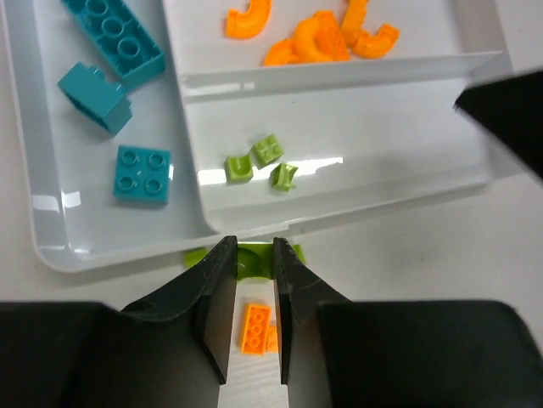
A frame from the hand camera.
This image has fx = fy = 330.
Operator: Camera-to-point (49, 251) range?
Robot: 178 mm
Operator: What's the depth to point (310, 90)?
Robot: 255 mm
Operator: Compute the depth of point (178, 137) in camera coordinates.
Robot: 229 mm
Operator: Okay, point (204, 348) versus point (380, 14): which one's closer to the camera?
Robot: point (204, 348)
Operator: I need to know: is point (467, 362) over 55 mm from the camera?
Robot: no
